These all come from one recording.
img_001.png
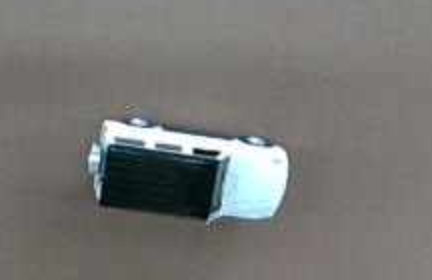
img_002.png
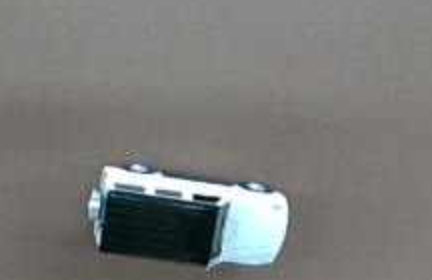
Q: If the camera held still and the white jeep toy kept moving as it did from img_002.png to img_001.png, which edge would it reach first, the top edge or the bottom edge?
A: the top edge
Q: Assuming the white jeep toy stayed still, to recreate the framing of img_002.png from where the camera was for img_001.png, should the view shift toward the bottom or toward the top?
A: toward the top
